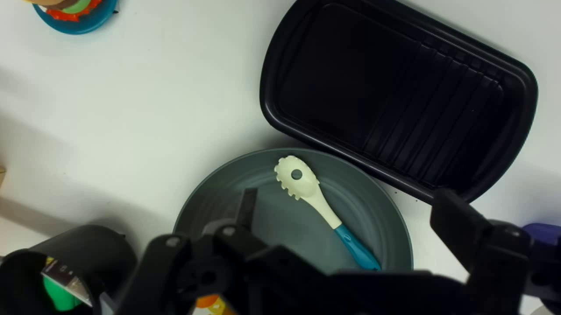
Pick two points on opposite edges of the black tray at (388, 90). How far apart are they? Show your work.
True size ≈ 25.7 cm
Edges: (274, 34), (516, 154)
Apparent size = √((516 - 274)² + (154 - 34)²) = 270 px
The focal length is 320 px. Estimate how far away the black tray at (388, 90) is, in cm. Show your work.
Depth = focal length × true size / apparent size = 320 × 25.7 / 270 = 30.5 cm
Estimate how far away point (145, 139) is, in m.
0.359
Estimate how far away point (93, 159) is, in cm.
36.7
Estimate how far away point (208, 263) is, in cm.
11.2
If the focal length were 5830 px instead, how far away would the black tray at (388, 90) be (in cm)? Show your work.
Depth = focal length × true size / apparent size = 5830 × 25.7 / 270 = 554.9 cm
